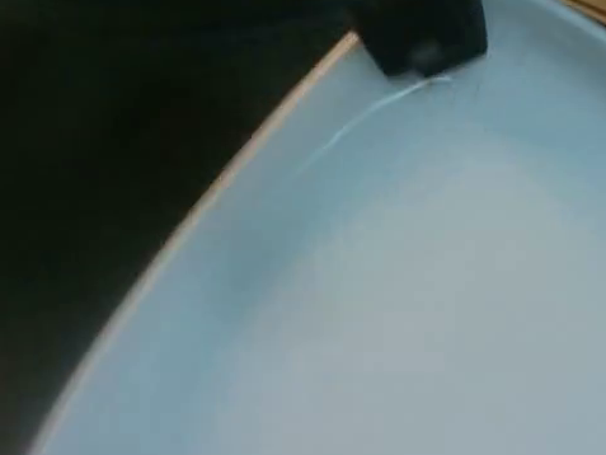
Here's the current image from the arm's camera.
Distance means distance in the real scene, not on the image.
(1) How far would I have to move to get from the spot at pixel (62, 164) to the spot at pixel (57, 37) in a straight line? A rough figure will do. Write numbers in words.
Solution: Five centimetres
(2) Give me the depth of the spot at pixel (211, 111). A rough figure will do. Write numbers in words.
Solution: Forty-four centimetres
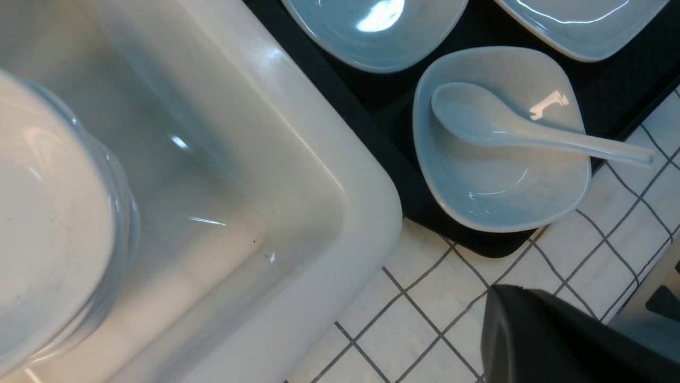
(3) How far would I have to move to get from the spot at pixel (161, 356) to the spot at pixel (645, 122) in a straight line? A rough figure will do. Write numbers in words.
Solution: Forty centimetres
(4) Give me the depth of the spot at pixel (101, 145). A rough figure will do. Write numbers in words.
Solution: Twenty-one centimetres
